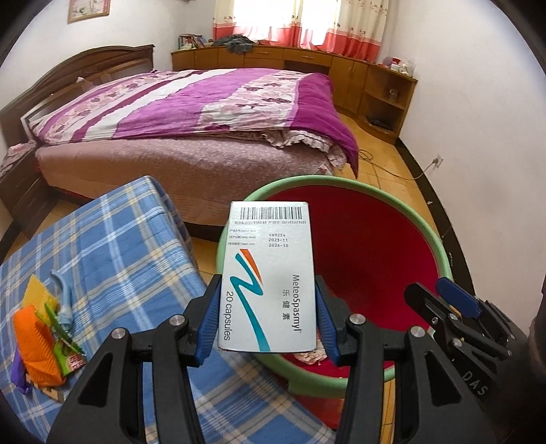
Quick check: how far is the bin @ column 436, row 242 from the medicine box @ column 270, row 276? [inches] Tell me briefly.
They're about 8.3 inches apart.
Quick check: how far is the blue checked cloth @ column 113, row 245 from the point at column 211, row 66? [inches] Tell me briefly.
They're about 122.0 inches apart.
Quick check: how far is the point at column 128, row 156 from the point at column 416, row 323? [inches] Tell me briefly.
They're about 33.9 inches apart.
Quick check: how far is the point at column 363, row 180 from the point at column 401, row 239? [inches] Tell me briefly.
They're about 47.9 inches apart.
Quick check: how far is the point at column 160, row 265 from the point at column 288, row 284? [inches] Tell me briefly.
They're about 6.1 inches apart.
